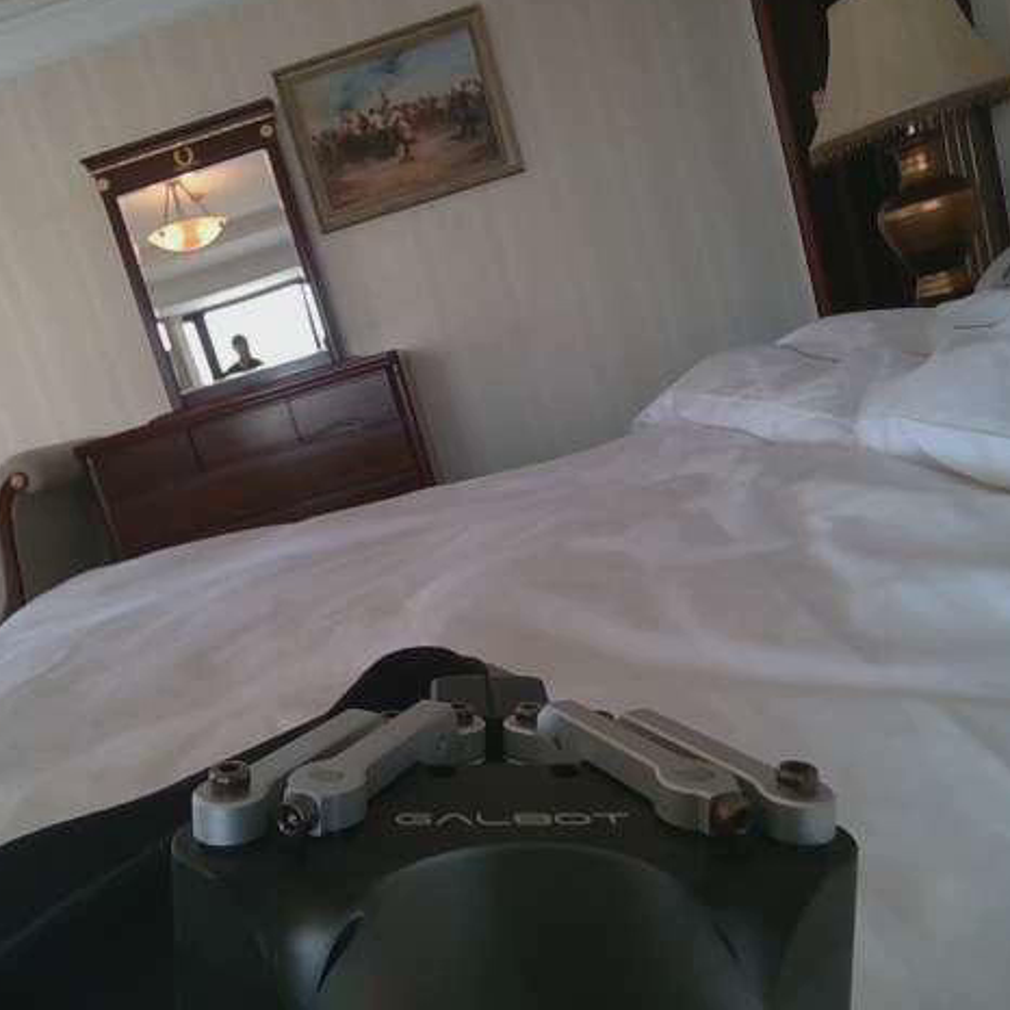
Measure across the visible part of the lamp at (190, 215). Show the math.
True size ~ 22.4 cm
Opposite edges: (178, 252), (198, 195)
Apparent size = sqrt((198 - 178)**2 + (252 - 195)**2) = 60 px
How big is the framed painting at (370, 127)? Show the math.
True size ~ 78.8 cm
Opposite edges: (297, 151), (502, 87)
Apparent size = sqrt((502 - 297)**2 + (151 - 87)**2) = 215 px
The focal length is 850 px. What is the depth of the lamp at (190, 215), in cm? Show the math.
Depth = focal length * true size / apparent size = 850 * 22.4 / 60 = 317.3 cm
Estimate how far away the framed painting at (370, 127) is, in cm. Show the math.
Depth = focal length * true size / apparent size = 850 * 78.8 / 215 = 311.5 cm
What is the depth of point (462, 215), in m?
3.179
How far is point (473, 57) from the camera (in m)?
3.077
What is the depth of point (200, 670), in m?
0.707
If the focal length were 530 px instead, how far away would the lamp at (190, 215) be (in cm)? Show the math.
Depth = focal length * true size / apparent size = 530 * 22.4 / 60 = 197.9 cm
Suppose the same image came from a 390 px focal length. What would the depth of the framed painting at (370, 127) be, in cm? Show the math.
Depth = focal length * true size / apparent size = 390 * 78.8 / 215 = 142.9 cm
